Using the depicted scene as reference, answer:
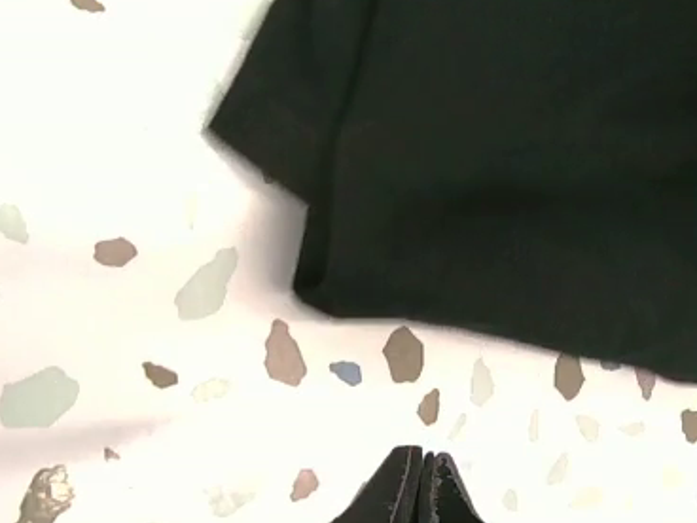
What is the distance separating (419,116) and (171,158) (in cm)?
7.4

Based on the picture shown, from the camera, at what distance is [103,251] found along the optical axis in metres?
0.206

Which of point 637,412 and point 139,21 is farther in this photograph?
point 637,412

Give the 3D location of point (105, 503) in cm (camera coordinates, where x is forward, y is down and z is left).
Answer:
(20.9, 6.7, 6.6)

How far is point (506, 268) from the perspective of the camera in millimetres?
246

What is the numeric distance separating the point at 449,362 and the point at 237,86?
109mm

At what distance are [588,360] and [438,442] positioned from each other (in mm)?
70

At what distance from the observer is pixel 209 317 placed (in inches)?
8.56

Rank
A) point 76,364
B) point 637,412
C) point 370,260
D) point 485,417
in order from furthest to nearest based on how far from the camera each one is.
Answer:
point 637,412
point 485,417
point 370,260
point 76,364

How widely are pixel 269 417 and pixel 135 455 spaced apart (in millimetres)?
39

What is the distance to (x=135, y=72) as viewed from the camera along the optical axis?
207 millimetres

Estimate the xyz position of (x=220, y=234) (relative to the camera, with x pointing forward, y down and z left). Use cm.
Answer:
(21.8, -0.7, 3.5)

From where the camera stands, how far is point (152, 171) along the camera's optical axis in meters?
0.210

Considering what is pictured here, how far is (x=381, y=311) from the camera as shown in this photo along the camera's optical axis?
231 millimetres

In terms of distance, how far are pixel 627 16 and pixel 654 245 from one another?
0.272 ft

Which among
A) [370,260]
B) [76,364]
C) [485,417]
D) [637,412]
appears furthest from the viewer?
[637,412]

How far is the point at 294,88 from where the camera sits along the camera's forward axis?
221mm

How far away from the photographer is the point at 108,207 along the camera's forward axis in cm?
20.7

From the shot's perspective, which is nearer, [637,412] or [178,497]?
[178,497]

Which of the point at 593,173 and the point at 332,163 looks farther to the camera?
the point at 593,173

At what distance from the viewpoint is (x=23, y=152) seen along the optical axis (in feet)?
0.652

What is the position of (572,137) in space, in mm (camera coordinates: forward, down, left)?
(254, -43, -78)

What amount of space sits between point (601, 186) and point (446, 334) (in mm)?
78
